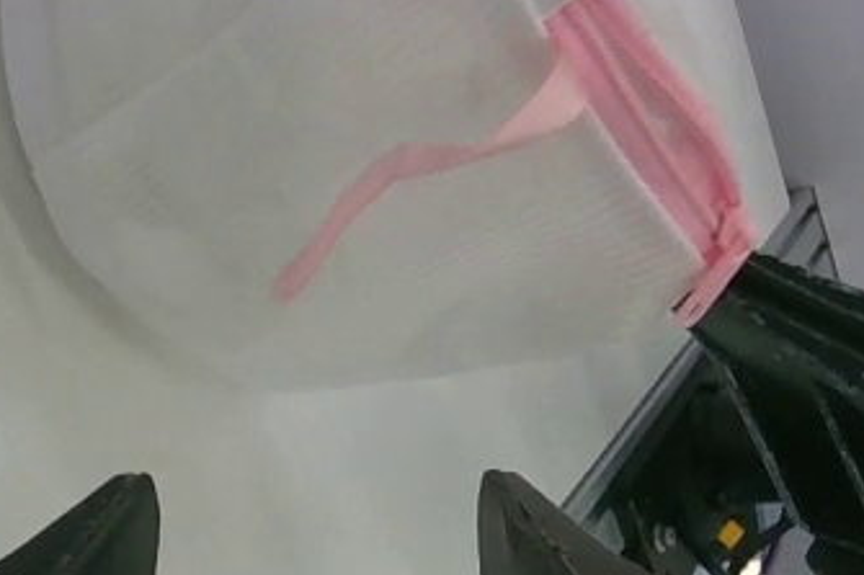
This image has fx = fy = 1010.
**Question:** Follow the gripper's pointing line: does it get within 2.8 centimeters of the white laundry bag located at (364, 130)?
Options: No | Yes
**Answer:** Yes

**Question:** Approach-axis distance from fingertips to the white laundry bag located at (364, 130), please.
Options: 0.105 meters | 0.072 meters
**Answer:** 0.072 meters

